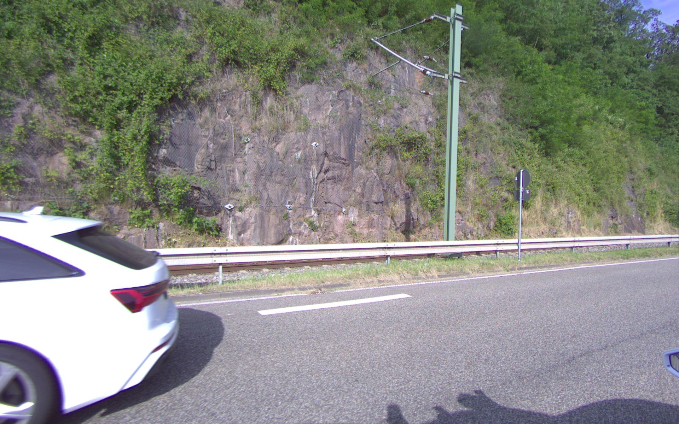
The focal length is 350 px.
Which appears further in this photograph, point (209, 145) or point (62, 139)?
point (209, 145)

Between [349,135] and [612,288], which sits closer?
[612,288]

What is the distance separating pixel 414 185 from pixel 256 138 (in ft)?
28.4

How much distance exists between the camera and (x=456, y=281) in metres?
7.47

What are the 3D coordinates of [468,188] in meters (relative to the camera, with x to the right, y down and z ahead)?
(7.62, -1.50, 21.06)

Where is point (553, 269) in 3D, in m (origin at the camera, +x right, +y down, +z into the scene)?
(5.67, 1.42, 9.35)

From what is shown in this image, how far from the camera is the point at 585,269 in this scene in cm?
962

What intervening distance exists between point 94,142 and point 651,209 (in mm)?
47514

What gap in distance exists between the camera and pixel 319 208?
52.9 ft

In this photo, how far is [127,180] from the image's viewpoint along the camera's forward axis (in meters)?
12.0

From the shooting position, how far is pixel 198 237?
2.83 metres

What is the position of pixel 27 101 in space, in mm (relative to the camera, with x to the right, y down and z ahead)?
(-10003, -3455, 11052)

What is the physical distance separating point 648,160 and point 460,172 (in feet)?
104

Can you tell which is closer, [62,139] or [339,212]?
[62,139]

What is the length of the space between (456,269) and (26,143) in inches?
540

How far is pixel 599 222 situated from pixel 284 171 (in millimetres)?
28843

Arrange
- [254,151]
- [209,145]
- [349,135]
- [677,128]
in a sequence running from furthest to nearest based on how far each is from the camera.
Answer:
[677,128]
[349,135]
[254,151]
[209,145]

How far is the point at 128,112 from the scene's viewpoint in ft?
39.0

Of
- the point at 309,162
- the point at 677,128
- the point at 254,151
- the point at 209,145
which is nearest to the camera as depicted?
the point at 209,145

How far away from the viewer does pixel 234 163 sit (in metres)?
14.2

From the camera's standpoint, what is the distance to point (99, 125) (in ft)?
37.5

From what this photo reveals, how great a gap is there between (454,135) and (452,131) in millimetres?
263

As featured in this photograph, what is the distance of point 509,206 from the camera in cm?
2364
